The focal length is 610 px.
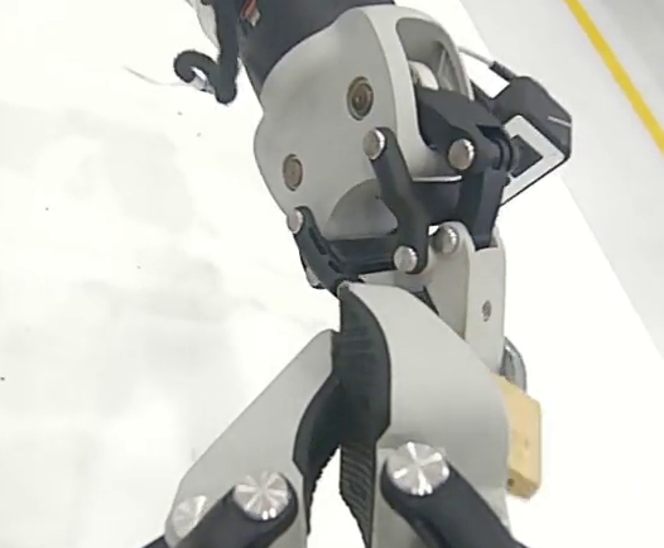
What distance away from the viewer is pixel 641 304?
1714 millimetres

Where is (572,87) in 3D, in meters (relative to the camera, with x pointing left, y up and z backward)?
(-0.869, 0.665, -2.195)

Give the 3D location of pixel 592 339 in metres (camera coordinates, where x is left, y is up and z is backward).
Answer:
(-0.226, -0.054, -0.511)

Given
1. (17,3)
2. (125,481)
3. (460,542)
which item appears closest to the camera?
(460,542)

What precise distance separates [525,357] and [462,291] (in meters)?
0.333

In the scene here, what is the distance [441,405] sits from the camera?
95mm

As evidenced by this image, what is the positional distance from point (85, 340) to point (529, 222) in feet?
1.294

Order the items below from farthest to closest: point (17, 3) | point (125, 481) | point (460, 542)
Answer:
point (17, 3) > point (125, 481) > point (460, 542)

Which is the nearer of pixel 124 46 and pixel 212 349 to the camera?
pixel 212 349

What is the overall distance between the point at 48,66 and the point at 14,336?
22.8 cm

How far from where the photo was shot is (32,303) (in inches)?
14.46

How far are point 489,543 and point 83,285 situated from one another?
0.357 m

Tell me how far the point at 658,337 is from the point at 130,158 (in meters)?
1.648

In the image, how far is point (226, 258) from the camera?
1.407 feet

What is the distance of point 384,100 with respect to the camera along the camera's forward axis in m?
0.177

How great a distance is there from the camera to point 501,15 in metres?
2.287

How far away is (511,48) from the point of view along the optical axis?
7.176ft

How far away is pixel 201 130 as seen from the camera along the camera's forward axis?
481 mm

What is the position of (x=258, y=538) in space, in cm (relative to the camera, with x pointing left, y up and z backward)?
(0.9, -3.6, -8.0)

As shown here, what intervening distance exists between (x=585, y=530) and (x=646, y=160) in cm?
201.8

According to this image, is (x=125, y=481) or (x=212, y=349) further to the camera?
(x=212, y=349)

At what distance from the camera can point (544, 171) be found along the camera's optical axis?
0.268m
